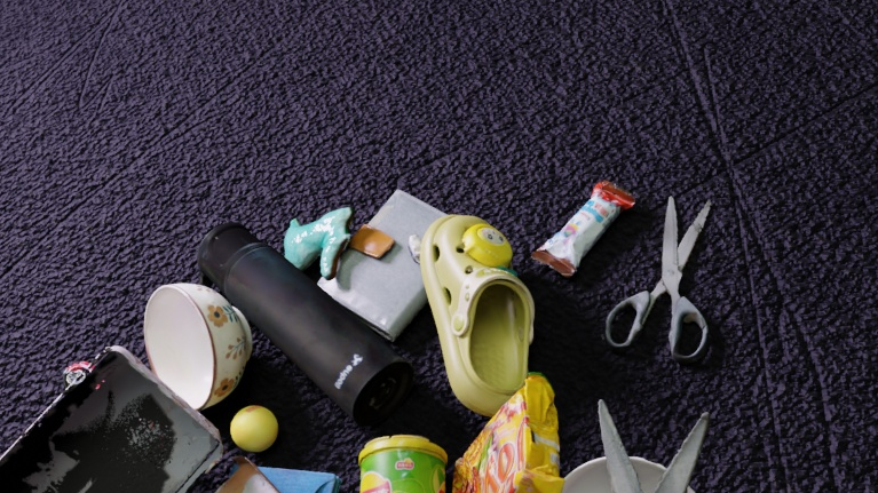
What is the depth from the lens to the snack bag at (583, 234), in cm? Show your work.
Edges: (618, 187), (549, 266)
Actual size across the view: about 9.5 cm
Size in the image = sqrt((618 - 549)^2 + (266 - 187)^2) = 105 px
Focal length: about 1050 px
Depth = focal length * actual size / size in the image = 1050 * 9.5 / 105 = 95.0 cm
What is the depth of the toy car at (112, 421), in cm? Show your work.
Edges: (48, 435), (175, 435)
Actual size across the view: about 11.3 cm
Size in the image = 175 - 48 = 127 px
Depth = focal length * actual size / size in the image = 1050 * 11.3 / 127 = 93.4 cm
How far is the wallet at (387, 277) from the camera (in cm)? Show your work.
Edges: (441, 210), (355, 313)
Actual size across the view: about 12.3 cm
Size in the image = sqrt((441 - 355)^2 + (313 - 210)^2) = 134 px
Depth = focal length * actual size / size in the image = 1050 * 12.3 / 134 = 96.4 cm
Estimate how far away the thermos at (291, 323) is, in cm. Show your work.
Edges: (206, 234), (398, 405)
Actual size across the view: about 23.2 cm
Size in the image = sqrt((398 - 206)^2 + (405 - 234)^2) = 257 px
Depth = focal length * actual size / size in the image = 1050 * 23.2 / 257 = 94.8 cm
